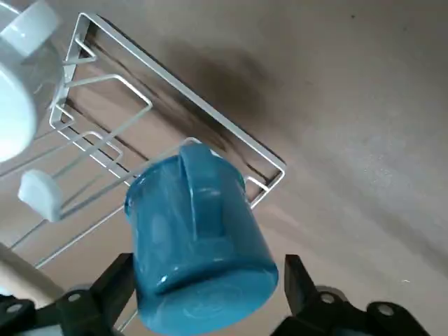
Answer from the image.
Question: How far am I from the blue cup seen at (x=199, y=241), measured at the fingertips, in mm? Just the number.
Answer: 49

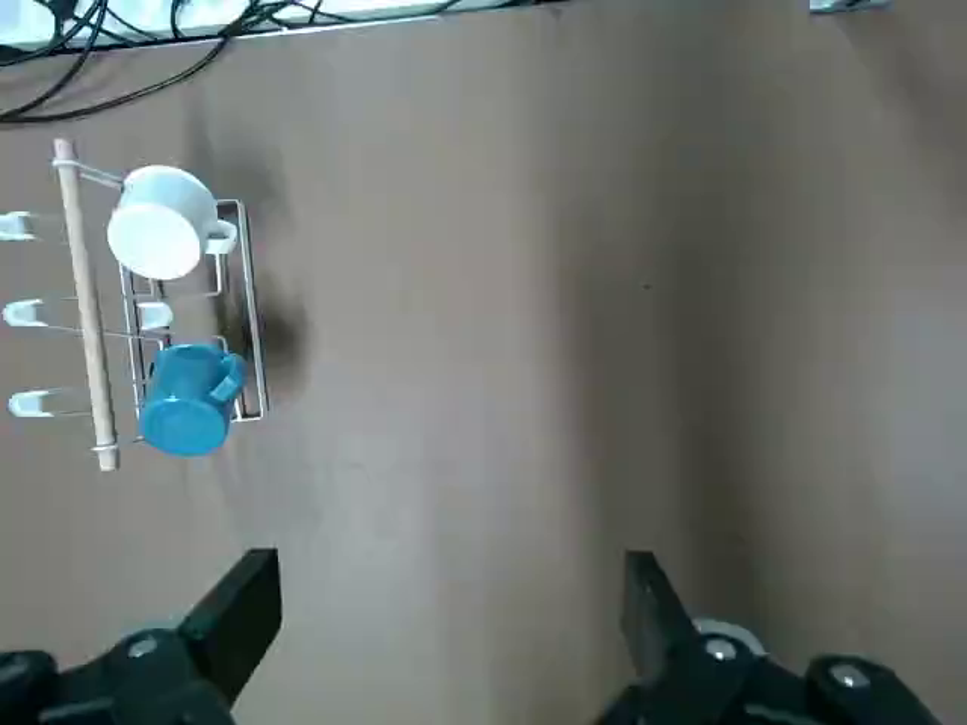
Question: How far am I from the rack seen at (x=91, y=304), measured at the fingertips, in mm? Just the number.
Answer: 427

